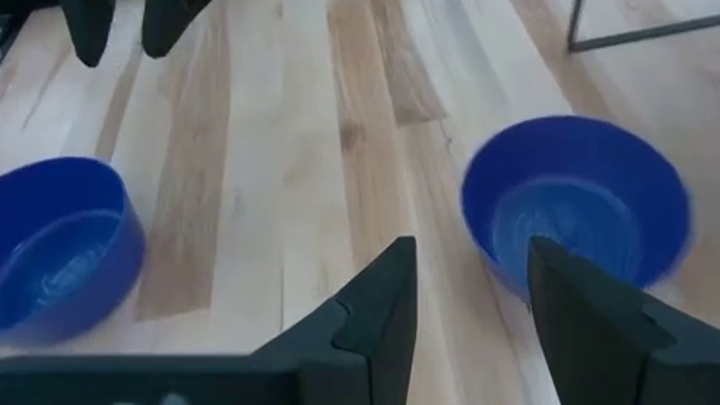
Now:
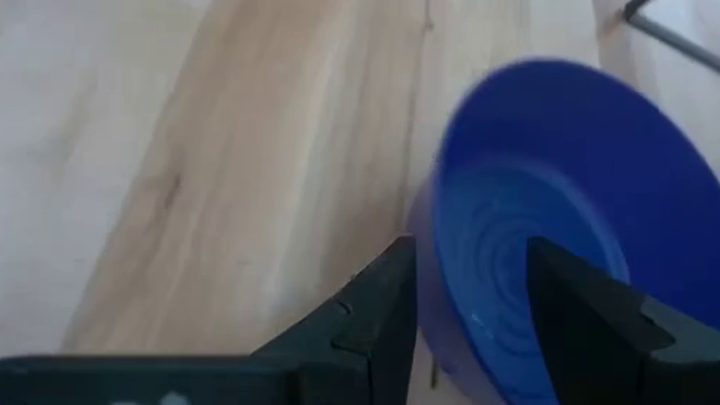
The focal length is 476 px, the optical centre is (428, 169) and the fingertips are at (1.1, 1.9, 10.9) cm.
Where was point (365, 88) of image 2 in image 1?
[432, 192]
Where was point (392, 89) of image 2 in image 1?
[444, 185]
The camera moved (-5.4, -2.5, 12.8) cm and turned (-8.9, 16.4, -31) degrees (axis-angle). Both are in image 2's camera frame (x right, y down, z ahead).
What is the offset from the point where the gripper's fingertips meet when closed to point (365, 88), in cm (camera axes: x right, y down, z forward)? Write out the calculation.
Same point in image 1: (432, 192)
Lens distortion: small
Without the rotation = (432, 192) rotated by (8.9, -16.4, 31) degrees = (306, 82)
Parallax in x = 306 - 365 = -59 px
Pixels from centre = 306 - 428 = -122 px
Depth = (focal length * move right - pixels from centre * move ahead) / parallax = (476 * (-5.4) - (-122) * 12.8) / (-59) = (-2570.4 - (-1561.6)) / (-59) = -1008.8 / (-59) = 17.1 cm
Right of the camera = (x - centre x) * depth / focal length = (365 - 428) * 17.1 / 476 = -2.3 cm
Down from the camera = (y - centre y) * depth / focal length = (88 - 169) * 17.1 / 476 = -2.9 cm
From the fingertips = (right, down, depth) - fingertips = (-2.3, -2.9, 17.1) - (1.1, 1.9, 10.9) = (-3.4, -4.8, 6.2) cm
Would closing now pinch that exact spot? no
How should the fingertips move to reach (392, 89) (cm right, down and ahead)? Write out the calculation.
Same point in image 1: (444, 185)
Lens distortion: small
Without the rotation = (444, 185) rotated by (8.9, -16.4, 31) degrees = (320, 82)
Parallax in x = 320 - 392 = -72 px
Pixels from centre = 320 - 428 = -108 px
Depth = (focal length * move right - pixels from centre * move ahead) / parallax = (476 * (-5.4) - (-108) * 12.8) / (-72) = (-2570.4 - (-1382.4)) / (-72) = -1188 / (-72) = 16.5 cm
Right of the camera = (x - centre x) * depth / focal length = (392 - 428) * 16.5 / 476 = -1.2 cm
Down from the camera = (y - centre y) * depth / focal length = (89 - 169) * 16.5 / 476 = -2.8 cm
From the fingertips = (right, down, depth) - fingertips = (-1.2, -2.8, 16.5) - (1.1, 1.9, 10.9) = (-2.3, -4.7, 5.6) cm
Would closing now pinch that exact spot? no
